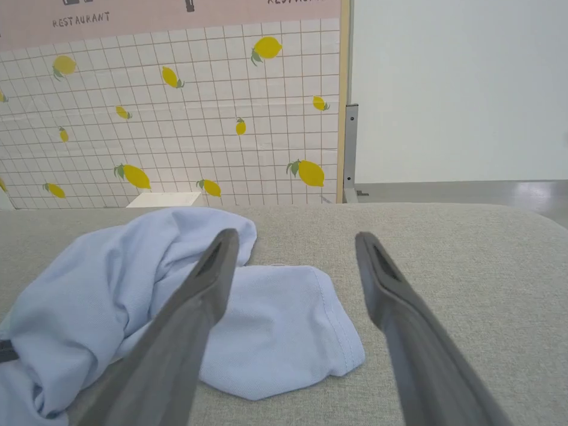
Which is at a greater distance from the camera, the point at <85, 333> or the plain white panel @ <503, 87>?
The plain white panel @ <503, 87>
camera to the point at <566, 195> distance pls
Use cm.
Around 111.4cm
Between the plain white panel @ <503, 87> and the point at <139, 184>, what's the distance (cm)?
Around 125.9cm
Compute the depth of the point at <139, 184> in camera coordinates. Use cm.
Around 103.0cm
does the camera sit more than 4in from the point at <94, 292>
Yep
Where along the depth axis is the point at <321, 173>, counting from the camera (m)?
Around 0.946m
